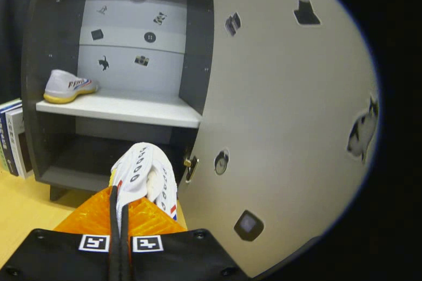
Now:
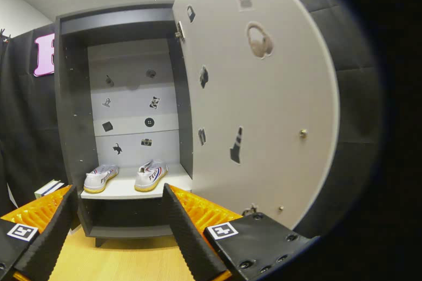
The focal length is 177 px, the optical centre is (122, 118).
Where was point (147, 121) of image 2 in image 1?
[148, 35]
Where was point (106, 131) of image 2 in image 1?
[94, 40]
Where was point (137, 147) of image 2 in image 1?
[129, 65]
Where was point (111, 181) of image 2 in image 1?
[85, 96]
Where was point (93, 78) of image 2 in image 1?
out of view
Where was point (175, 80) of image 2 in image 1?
[188, 2]
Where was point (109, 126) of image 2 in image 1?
[98, 34]
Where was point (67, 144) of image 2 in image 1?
[34, 24]
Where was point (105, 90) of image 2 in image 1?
out of view
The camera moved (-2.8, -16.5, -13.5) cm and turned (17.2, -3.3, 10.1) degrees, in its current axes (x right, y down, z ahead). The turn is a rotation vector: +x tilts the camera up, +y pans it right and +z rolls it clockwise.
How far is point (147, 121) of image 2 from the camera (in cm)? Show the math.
Match in image 1: (148, 35)
Lens distortion: too large to triangulate
Depth by eye ≈ 70.6 cm
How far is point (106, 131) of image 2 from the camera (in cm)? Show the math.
Match in image 1: (94, 40)
Lens distortion: too large to triangulate
Depth by eye ≈ 72.3 cm
